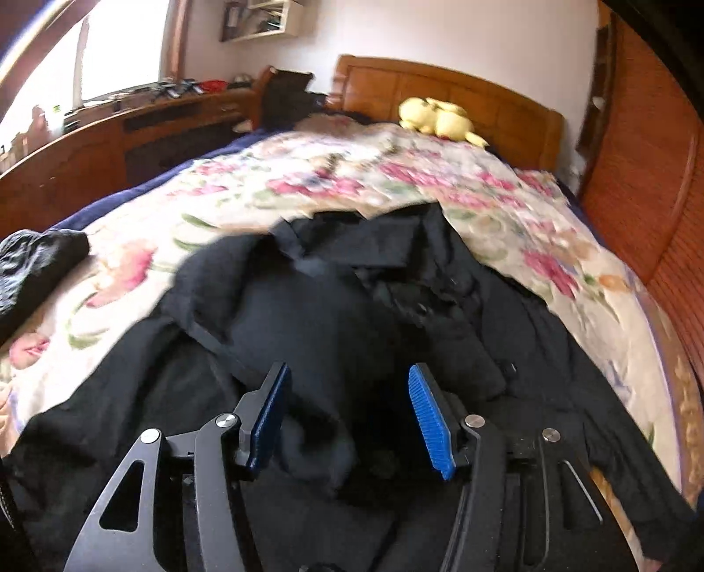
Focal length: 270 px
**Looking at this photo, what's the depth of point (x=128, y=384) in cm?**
about 14.3 cm

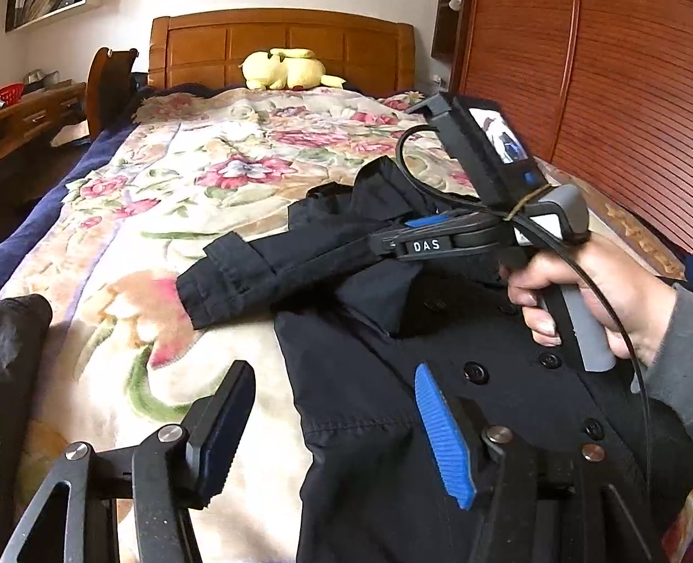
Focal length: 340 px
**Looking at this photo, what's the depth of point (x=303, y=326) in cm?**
about 27.1 cm

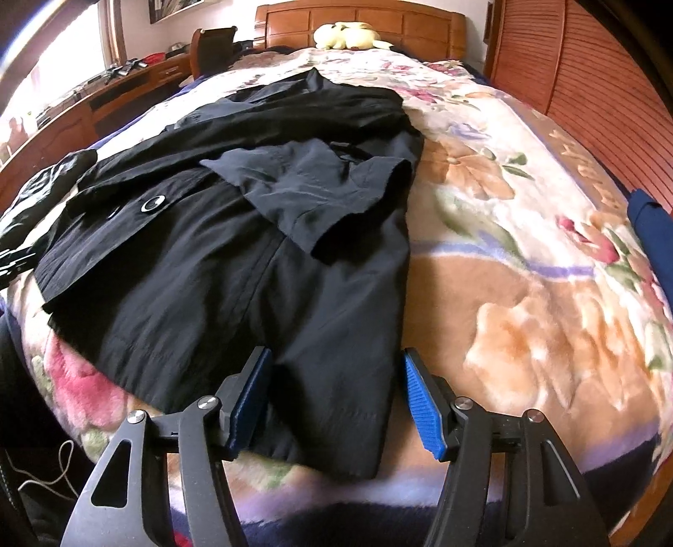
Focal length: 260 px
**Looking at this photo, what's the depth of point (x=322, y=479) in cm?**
about 8.6 cm

